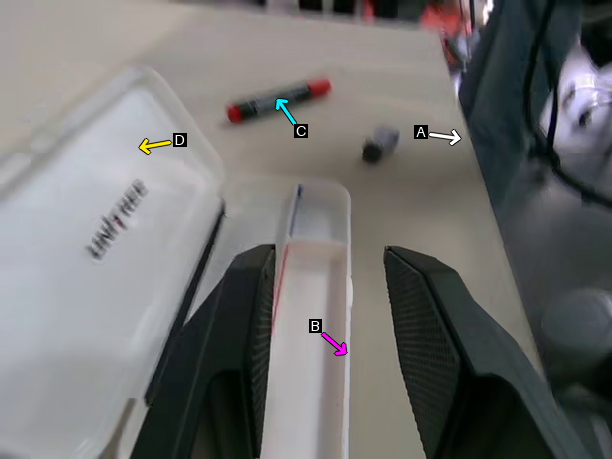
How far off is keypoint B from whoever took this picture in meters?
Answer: 0.18 metres
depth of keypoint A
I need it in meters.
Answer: 0.35 metres
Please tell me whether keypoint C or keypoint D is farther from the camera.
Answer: Keypoint C
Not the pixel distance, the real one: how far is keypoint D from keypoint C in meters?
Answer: 0.20 metres
